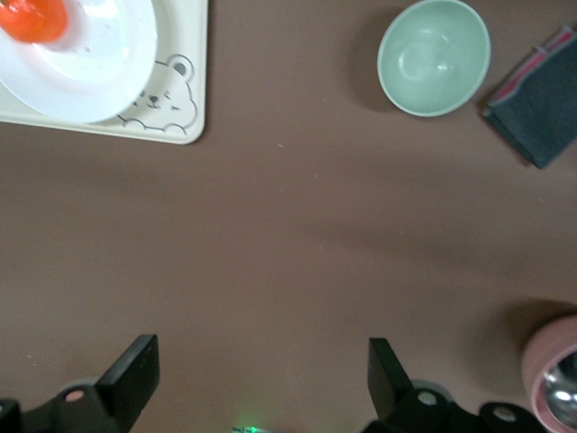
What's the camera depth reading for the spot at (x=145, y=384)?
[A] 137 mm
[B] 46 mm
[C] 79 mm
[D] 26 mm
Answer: [A]
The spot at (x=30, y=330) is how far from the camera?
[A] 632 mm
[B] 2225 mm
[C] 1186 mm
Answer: [A]
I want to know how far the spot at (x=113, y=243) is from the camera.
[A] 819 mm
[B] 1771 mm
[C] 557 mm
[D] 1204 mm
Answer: [C]
